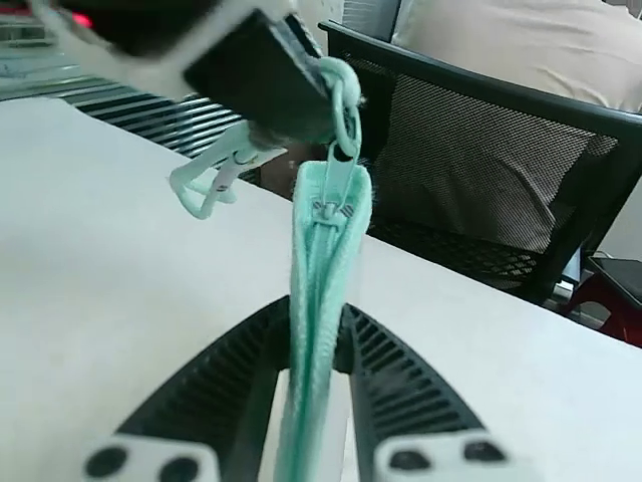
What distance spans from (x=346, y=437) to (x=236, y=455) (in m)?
0.25

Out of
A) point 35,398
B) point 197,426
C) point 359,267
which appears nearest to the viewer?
point 197,426

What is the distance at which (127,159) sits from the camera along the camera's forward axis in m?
0.55

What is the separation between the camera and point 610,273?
1.24 metres

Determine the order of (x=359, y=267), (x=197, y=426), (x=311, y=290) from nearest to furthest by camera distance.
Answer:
1. (x=197, y=426)
2. (x=311, y=290)
3. (x=359, y=267)

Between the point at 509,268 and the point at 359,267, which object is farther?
the point at 509,268

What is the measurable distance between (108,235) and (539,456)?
0.42 m

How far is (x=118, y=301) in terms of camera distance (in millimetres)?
372

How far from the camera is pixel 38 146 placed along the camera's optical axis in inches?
20.89

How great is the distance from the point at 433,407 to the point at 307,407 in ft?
0.15

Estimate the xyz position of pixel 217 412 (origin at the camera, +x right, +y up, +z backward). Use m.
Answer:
(-0.022, -0.033, -0.087)

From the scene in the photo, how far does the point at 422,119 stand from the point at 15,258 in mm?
545

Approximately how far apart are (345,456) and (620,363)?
0.32 metres

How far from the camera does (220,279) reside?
0.42m

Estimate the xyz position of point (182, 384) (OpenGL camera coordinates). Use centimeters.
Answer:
(-3.1, -2.9, -9.3)

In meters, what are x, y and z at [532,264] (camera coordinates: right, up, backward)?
(0.330, -0.038, -0.749)

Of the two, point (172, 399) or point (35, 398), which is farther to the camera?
point (35, 398)

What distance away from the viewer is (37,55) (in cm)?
71.7

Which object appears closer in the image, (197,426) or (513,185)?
(197,426)

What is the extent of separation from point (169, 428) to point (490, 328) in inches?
16.57

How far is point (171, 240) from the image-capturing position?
44.9 centimetres

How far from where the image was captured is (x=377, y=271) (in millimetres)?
487

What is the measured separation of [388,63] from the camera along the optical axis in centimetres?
66.3
